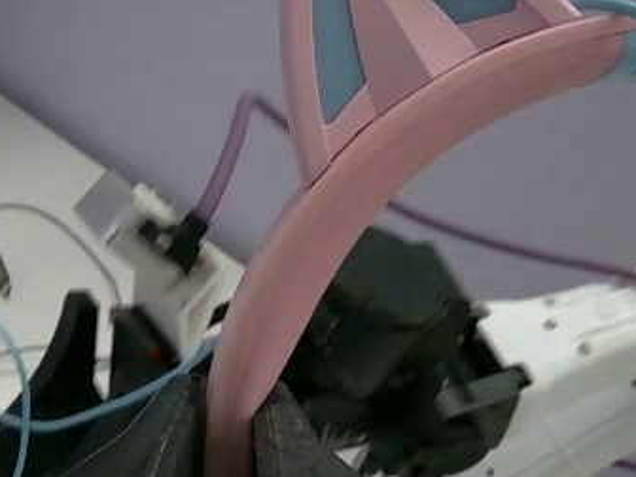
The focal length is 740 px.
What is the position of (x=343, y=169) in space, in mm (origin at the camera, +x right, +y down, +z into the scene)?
(4, -11, 121)

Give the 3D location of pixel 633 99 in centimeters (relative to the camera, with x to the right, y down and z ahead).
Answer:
(27.7, -12.1, 69.2)

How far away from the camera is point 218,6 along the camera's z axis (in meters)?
0.810

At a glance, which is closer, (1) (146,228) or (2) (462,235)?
(1) (146,228)

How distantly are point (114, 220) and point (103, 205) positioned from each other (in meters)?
0.013

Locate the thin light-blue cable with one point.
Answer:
(16, 396)

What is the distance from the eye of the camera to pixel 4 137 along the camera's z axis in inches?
34.91

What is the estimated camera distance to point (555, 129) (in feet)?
2.389

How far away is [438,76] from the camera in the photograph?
123 mm

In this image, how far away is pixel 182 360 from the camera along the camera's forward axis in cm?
30.1

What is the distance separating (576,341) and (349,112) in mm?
317

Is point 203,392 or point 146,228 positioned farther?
point 146,228

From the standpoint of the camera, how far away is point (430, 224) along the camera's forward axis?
2.664 ft

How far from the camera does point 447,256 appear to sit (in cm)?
81.8

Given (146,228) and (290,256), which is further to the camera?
(146,228)

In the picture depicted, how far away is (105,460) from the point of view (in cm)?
9.6

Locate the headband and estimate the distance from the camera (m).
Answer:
(404, 169), 0.123 m

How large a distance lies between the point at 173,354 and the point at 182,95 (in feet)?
2.014

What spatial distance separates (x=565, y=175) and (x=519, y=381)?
0.406 metres
